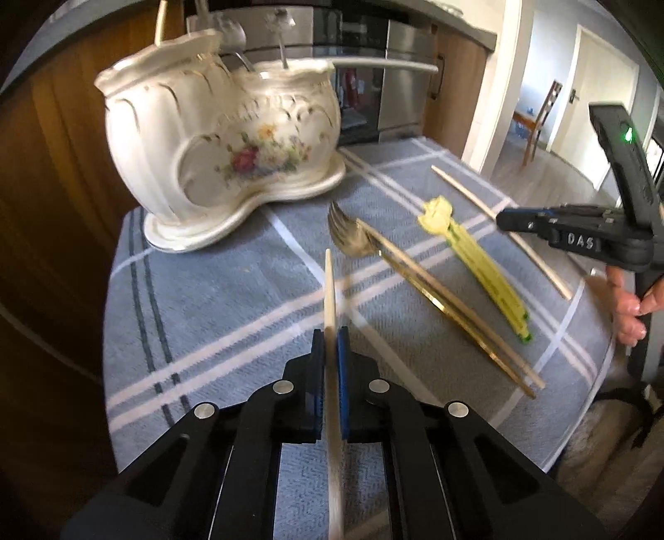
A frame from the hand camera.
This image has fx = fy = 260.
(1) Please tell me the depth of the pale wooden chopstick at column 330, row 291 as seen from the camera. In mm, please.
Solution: 147
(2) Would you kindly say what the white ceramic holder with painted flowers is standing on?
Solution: A blue checked cloth
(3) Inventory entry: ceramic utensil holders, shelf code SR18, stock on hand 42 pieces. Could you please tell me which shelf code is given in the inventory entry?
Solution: SR18
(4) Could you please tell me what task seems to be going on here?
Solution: A gripper seems to be picking up or placing a thin wooden stick.
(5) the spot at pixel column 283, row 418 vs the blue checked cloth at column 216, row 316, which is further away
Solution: blue checked cloth at column 216, row 316
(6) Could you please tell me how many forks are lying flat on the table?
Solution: One fork
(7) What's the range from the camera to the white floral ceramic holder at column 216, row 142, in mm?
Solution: 121
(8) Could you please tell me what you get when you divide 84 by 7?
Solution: 12
